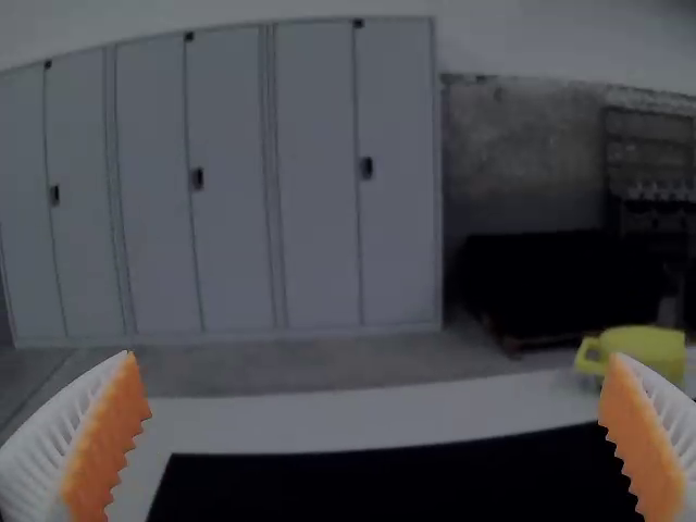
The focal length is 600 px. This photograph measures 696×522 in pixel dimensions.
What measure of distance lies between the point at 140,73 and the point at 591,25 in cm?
305.4

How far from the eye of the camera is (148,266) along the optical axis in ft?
11.010

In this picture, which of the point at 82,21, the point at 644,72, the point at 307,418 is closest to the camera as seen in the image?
the point at 307,418

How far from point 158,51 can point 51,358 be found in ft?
6.517

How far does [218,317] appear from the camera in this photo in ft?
11.432

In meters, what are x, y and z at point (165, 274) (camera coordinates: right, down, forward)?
(-1.273, 0.017, 3.381)

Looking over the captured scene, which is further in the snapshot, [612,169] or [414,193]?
[612,169]

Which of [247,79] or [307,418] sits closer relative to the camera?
[307,418]

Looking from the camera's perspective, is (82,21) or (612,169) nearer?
(82,21)

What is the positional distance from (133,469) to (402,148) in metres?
2.773

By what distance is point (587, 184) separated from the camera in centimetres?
406.8

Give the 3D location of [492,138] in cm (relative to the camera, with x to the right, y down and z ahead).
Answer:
(76.1, -89.9, 391.6)

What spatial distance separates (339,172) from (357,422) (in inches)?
97.88

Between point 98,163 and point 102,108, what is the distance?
336 mm

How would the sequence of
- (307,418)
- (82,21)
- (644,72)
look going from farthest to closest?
1. (644,72)
2. (82,21)
3. (307,418)

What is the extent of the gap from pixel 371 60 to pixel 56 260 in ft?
7.499

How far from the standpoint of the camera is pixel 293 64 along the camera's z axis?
316.3 centimetres

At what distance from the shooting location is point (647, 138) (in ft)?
13.033

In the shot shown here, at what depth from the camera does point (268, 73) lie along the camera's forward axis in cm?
316.0

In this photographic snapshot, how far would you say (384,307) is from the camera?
3.595m

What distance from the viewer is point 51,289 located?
3.301m

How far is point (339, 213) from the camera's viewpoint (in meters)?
3.421

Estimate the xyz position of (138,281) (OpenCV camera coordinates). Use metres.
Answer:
(-1.456, 0.057, 3.370)
